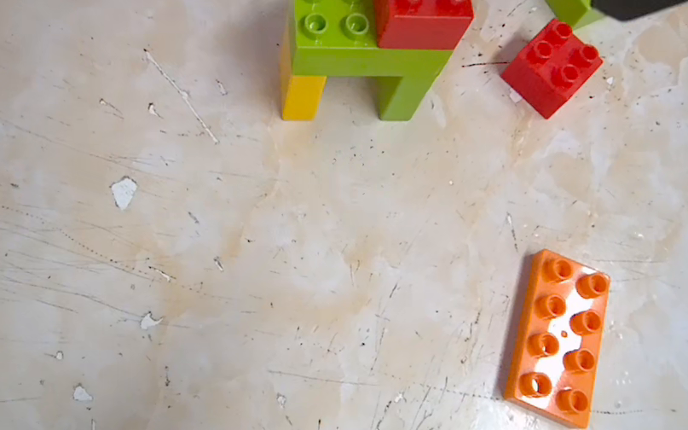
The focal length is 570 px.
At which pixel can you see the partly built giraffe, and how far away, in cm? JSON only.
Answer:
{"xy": [355, 62], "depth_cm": 23.2}

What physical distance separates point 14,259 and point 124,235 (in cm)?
4.6

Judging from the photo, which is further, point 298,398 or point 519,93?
point 519,93

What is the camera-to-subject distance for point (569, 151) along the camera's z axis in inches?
11.65

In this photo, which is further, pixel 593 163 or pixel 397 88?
pixel 593 163

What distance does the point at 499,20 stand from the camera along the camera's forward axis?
0.314 metres

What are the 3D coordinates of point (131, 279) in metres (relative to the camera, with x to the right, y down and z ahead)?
(-0.090, 0.025, 0.232)

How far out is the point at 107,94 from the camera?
0.255 m

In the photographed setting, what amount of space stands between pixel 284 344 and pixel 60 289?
0.095 m

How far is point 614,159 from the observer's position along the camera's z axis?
30.0 cm

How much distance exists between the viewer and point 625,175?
298 mm

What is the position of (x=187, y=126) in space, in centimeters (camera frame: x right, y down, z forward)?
(-7.4, -3.9, 25.9)

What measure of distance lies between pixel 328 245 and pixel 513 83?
12.6 cm

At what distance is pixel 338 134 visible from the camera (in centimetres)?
27.3

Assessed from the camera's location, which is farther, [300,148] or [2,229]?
[300,148]

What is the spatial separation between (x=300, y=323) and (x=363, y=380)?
0.034m

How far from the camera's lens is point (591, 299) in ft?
0.864

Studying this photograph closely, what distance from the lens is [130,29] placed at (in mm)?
268
